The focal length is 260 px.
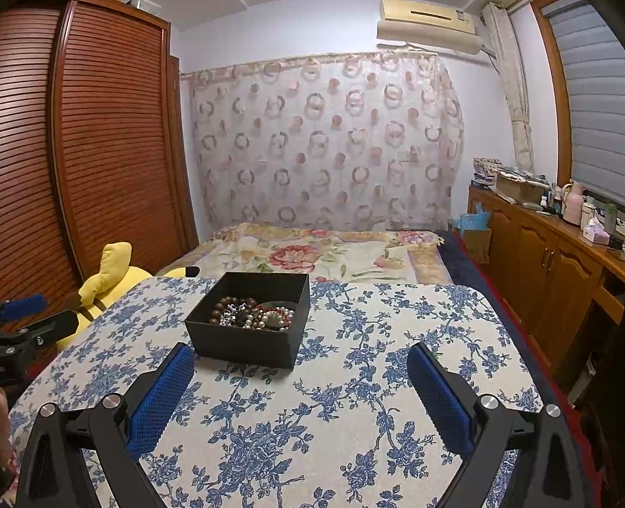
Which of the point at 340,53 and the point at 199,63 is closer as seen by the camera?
the point at 340,53

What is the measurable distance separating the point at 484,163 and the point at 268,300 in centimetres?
220.7

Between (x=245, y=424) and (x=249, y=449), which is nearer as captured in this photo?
(x=249, y=449)

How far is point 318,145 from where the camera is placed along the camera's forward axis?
2.027 meters

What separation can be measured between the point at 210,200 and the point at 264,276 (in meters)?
2.187

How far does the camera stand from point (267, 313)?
32.1 cm

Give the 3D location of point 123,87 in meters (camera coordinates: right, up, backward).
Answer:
(-0.832, 0.779, -0.777)

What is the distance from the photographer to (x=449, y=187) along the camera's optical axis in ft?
6.434

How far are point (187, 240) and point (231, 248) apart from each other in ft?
1.081

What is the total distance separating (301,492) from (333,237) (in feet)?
4.459

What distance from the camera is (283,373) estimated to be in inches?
10.73

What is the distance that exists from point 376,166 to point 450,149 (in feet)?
2.187

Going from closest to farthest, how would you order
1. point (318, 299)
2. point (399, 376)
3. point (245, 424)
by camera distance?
1. point (245, 424)
2. point (399, 376)
3. point (318, 299)

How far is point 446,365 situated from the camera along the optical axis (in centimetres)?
26.0

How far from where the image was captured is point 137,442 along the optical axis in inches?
2.03

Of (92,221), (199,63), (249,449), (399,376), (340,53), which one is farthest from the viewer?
(199,63)

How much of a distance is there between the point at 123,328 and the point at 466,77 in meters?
2.623

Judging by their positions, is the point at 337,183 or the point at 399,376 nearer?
the point at 399,376

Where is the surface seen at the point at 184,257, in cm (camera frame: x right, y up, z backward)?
(-65.2, -1.1, -123.1)

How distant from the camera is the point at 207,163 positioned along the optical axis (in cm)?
217.3

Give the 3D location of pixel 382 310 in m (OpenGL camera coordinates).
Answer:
(0.104, -0.082, -0.374)

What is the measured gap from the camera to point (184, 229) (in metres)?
1.408

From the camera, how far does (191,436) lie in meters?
0.189
